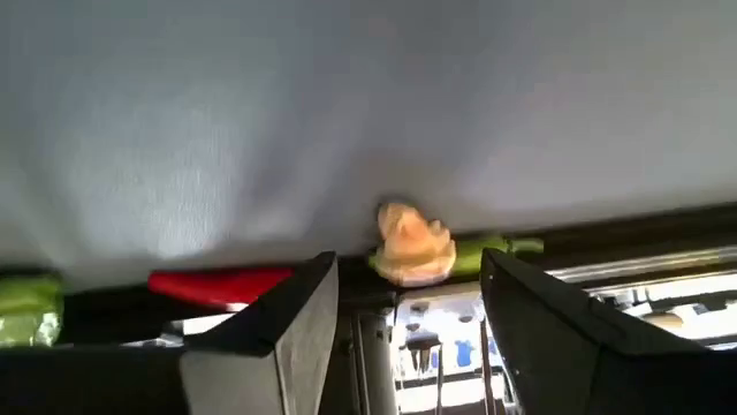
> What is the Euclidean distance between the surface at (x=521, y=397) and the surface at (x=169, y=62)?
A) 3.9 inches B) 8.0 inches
A)
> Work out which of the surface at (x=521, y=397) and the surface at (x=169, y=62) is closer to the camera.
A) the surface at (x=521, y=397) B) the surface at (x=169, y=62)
B)
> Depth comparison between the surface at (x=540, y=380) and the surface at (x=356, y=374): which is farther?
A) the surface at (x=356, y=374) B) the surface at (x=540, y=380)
A)
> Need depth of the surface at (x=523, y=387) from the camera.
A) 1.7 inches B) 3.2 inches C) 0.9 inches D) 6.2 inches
B)
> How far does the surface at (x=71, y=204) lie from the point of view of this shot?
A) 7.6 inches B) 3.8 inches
B)
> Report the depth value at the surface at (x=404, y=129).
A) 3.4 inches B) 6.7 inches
A)
